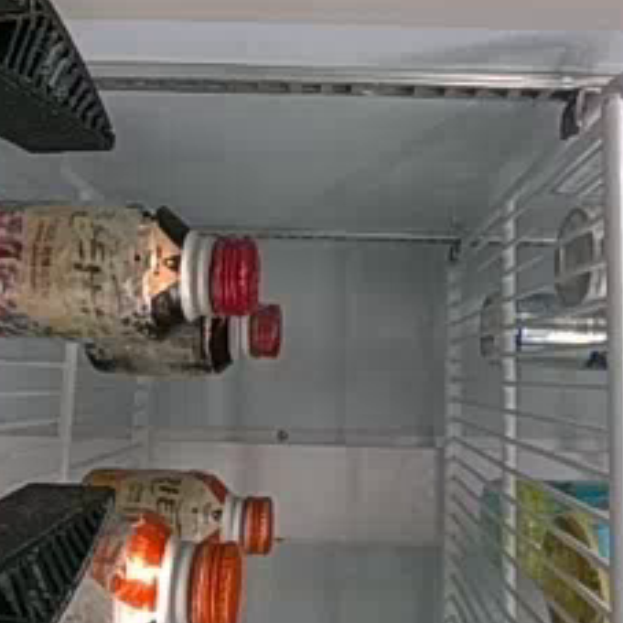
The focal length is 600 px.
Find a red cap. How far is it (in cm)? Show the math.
Pixel: (237, 251)
Edges: (236, 240), (236, 314)
Apparent size = 314 - 240 = 74 px
Real size ≈ 3.3 cm
Distance = focal length · real size / apparent size = 600 · 3.3 / 74 = 26.8 cm
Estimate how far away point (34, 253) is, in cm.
25.2
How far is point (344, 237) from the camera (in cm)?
54.7
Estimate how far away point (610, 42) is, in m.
0.233
